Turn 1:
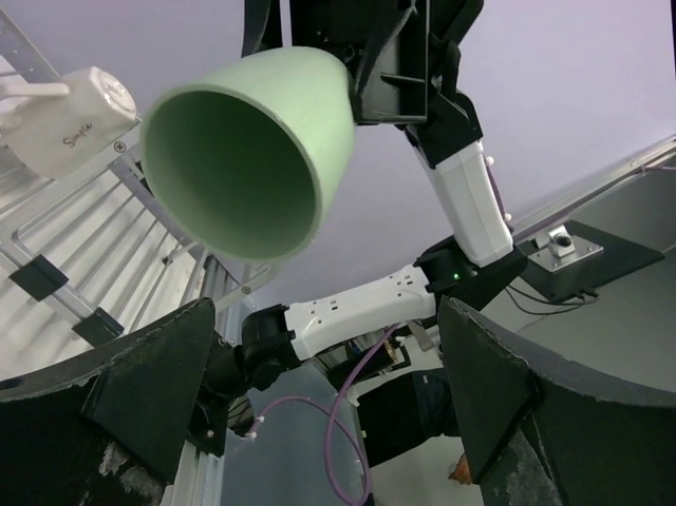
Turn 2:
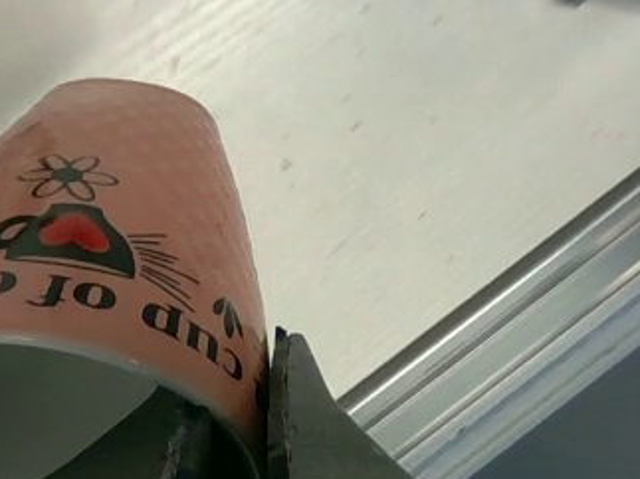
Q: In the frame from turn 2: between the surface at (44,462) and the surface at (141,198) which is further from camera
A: the surface at (44,462)
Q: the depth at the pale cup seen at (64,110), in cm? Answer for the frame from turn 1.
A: 40.1 centimeters
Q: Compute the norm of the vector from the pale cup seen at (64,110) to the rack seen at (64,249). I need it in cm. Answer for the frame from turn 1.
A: 16.1 centimeters
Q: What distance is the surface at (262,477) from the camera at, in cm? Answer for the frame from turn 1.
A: 59.8 centimeters
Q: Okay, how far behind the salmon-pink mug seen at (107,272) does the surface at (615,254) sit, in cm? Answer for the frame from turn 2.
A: 28.7 centimeters
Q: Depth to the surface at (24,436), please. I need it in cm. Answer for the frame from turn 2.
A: 14.5 centimeters
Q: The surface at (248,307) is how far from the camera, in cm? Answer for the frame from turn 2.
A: 12.7 centimeters
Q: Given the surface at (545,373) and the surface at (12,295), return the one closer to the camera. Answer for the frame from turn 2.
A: the surface at (12,295)
